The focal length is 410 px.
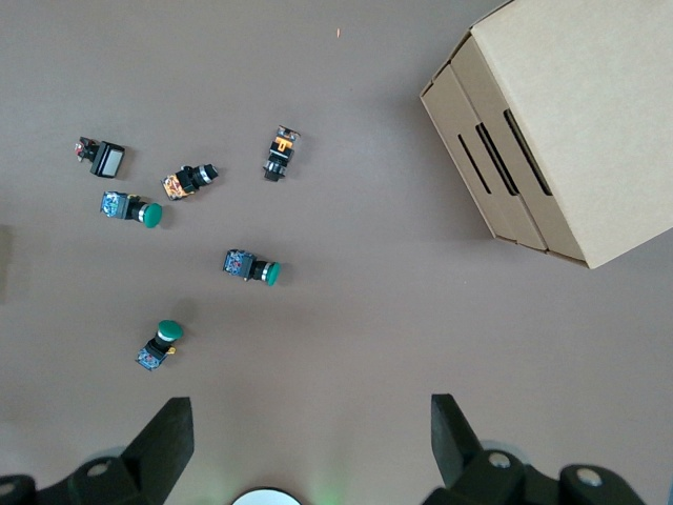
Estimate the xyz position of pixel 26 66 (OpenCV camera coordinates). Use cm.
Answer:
(-45.7, -27.4, 59.1)

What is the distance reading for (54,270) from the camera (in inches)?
25.14

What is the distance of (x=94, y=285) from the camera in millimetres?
641

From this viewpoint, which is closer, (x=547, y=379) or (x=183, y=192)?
(x=183, y=192)

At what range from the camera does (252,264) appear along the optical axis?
1.997ft

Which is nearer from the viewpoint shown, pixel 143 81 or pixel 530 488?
pixel 530 488

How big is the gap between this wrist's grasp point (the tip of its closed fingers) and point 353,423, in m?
0.556

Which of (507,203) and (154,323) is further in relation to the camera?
(154,323)

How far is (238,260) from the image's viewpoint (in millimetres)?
603

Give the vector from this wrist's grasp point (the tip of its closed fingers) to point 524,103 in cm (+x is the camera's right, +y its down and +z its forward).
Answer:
(17.1, -19.0, 18.7)

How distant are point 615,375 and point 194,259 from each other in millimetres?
700

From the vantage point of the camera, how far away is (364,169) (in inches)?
23.95

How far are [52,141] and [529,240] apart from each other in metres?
0.689

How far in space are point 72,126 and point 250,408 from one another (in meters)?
0.518

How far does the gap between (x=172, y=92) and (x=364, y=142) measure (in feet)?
0.955

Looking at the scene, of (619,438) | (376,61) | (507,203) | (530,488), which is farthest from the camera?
(619,438)

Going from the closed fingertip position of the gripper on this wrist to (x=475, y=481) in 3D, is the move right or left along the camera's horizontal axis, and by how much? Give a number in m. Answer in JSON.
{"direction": "right", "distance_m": 0.043}

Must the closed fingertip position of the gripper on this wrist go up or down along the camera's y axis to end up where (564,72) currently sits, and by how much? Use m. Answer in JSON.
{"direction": "up", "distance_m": 0.216}

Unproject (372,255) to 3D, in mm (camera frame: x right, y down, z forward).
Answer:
(52, 1, 628)

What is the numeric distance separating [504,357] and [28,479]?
658 millimetres

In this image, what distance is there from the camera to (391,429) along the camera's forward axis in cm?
67.3

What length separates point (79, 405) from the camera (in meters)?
0.674

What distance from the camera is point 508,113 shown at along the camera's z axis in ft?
1.186

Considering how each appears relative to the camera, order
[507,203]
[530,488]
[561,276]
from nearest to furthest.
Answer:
[530,488] → [507,203] → [561,276]

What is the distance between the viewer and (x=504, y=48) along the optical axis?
1.130ft

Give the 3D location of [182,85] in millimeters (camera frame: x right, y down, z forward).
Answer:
(-230, -247, 593)

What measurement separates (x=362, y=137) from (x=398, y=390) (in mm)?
405
